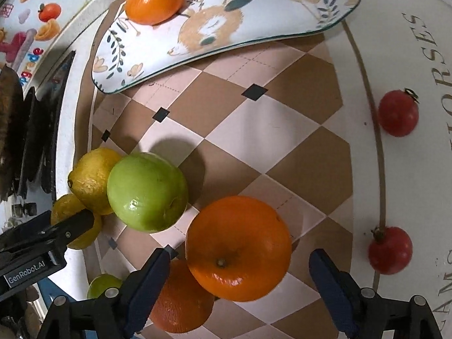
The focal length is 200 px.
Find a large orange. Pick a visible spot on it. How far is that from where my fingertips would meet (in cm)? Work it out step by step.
Where the fingertips would meet: at (240, 252), depth ≈ 12.9 cm
Large orange: at (237, 242), depth ≈ 9.8 cm
Forward = object depth - fingertip depth = 9.8 - 12.9 = -3.1 cm
Right of the fingertips ≈ -0.2 cm
Down from the fingertips ≈ -1.4 cm
Total distance = √(forward² + right² + down²) = √((-3.1)² + (-0.2)² + (-1.4)²) = 3.4 cm
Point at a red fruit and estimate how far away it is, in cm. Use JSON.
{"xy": [391, 248], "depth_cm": 9.3}
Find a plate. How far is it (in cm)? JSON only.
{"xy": [213, 22], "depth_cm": 13.0}
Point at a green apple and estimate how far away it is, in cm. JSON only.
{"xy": [148, 194], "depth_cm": 11.0}
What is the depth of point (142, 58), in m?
0.154
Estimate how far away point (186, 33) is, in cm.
13.8
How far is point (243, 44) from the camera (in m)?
0.103
